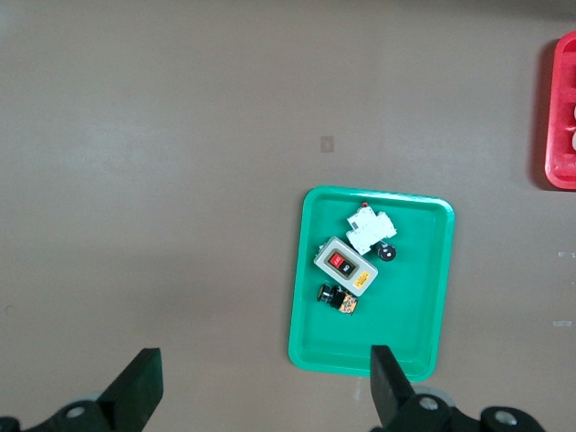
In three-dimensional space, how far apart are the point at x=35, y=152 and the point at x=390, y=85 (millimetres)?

Just about 664 mm.

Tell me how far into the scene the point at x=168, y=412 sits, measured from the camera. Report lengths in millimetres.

Estimated at 674 mm.

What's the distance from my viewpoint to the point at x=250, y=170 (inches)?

25.3 in.

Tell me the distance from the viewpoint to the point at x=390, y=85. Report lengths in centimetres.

62.6 cm from the camera.

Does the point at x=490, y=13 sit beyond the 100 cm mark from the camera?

no

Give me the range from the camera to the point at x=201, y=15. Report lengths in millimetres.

The camera is 633 mm from the point at x=201, y=15.

